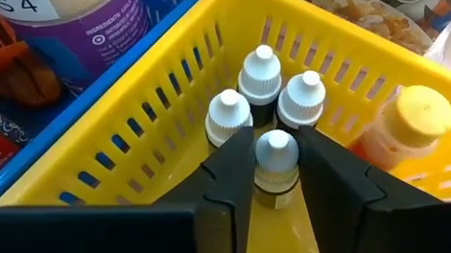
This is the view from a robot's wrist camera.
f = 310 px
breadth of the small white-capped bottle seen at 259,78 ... 17 mm
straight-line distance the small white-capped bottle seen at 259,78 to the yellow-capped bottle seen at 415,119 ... 53 mm
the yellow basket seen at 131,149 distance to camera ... 115 mm
